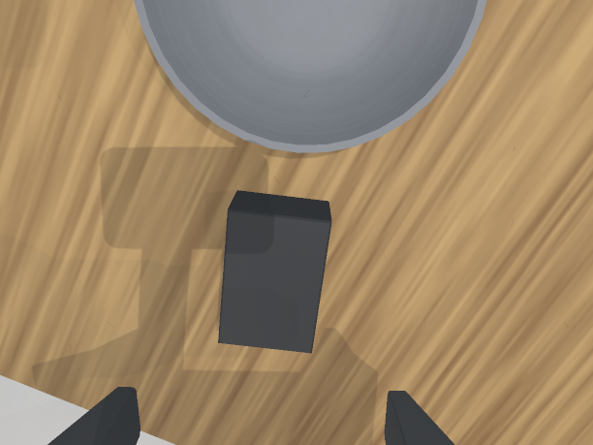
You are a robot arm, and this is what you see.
what is distance of the box near column 273, row 270 to the camera
In mm, please.
200

How far is the spot at pixel column 198, row 375 from where the picture was taken in mm?
255

What distance separates the spot at pixel column 231, row 162 from the camera in mm?
215

What distance separates the spot at pixel column 28, row 220 from the camera in mm?
227

The spot at pixel column 198, row 375 is how far from the box near column 273, row 270 in mm?
94

Check whether the spot at pixel column 385, row 397 lies at a greater depth than the spot at pixel column 129, row 134.
yep

Depth estimate for the spot at pixel column 586, row 74, please. In mm, please.
199

